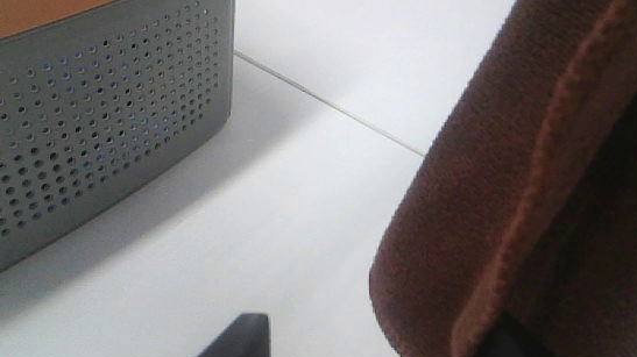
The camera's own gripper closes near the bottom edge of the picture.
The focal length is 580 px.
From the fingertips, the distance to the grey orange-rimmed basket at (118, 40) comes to 32.8 cm.
